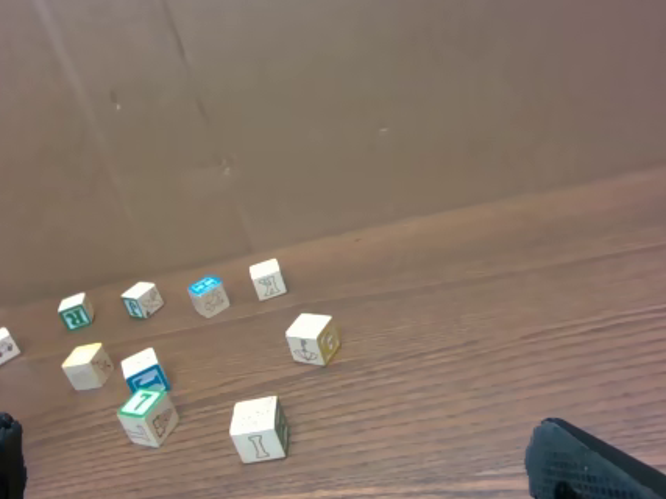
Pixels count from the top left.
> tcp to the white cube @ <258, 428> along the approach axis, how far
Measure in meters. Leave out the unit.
0.179
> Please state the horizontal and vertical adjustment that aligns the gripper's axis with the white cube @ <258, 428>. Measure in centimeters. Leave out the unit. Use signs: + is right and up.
-2.0, -16.4
